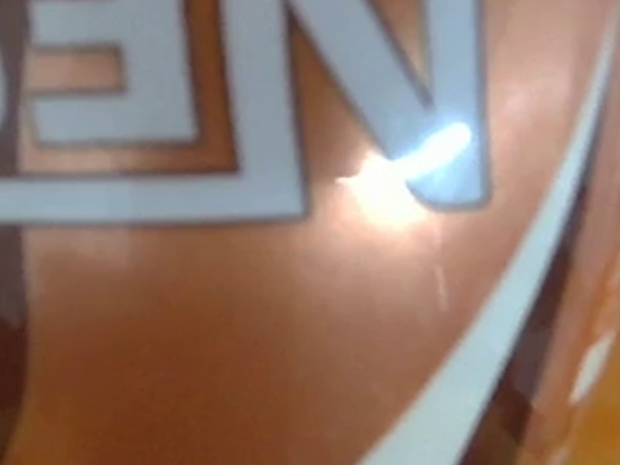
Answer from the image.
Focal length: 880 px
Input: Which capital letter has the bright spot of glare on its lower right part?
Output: N
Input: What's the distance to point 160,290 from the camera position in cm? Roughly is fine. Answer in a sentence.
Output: Looking through the camera, point 160,290 is about 5 centimeters away.
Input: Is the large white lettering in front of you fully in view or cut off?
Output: Cut off at the top
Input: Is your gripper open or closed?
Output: I can't tell, because no gripper is visible in the photo.
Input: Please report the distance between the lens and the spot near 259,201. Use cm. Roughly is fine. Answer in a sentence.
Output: The depth of the spot near 259,201 is 5 centimeters.
